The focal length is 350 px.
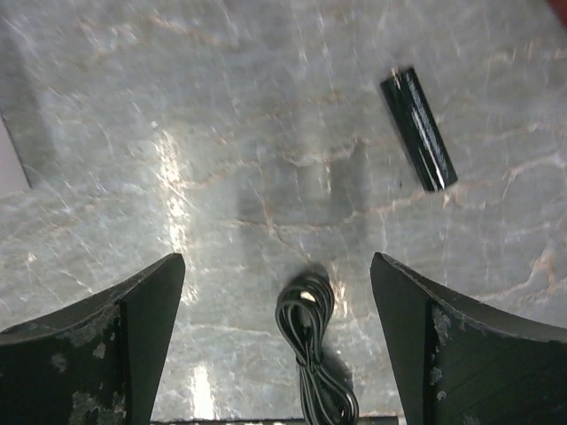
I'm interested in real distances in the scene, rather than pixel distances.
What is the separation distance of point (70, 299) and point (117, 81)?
0.455 ft

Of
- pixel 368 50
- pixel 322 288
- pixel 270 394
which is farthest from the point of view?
pixel 270 394

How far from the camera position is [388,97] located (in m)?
0.18

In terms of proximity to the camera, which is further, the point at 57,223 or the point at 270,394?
the point at 270,394

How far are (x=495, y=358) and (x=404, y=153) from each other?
0.15 m

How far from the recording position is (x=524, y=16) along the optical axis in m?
0.18

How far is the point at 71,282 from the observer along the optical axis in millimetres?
216

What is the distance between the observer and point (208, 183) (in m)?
0.20

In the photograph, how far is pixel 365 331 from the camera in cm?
22.1

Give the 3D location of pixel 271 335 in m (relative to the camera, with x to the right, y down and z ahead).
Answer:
(-0.007, 0.078, 0.223)

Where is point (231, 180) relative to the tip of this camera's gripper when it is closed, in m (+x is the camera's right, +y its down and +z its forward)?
(-0.027, -0.040, 0.050)

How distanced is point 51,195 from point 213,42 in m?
0.13

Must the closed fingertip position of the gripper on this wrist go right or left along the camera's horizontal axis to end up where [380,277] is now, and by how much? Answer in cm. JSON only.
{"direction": "right", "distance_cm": 4.1}

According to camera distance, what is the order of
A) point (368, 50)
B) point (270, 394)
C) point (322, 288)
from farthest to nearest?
point (270, 394)
point (322, 288)
point (368, 50)

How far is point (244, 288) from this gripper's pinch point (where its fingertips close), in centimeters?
7.4

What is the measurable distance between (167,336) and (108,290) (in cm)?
3.5

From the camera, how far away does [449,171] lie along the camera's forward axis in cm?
18.0

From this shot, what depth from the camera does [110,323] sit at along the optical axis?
0.276 ft

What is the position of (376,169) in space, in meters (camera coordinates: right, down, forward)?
(0.054, -0.025, 0.196)

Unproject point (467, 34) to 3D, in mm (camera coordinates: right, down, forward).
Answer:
(97, -93, 179)

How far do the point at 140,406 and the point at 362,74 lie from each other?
178 millimetres

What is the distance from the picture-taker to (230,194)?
201mm

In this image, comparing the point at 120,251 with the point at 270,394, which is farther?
the point at 270,394

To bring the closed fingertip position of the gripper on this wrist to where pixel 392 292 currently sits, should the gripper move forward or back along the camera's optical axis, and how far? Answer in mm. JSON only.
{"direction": "back", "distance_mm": 27}

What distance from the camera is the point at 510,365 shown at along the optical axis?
60 mm

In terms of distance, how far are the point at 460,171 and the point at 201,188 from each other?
14.8 cm
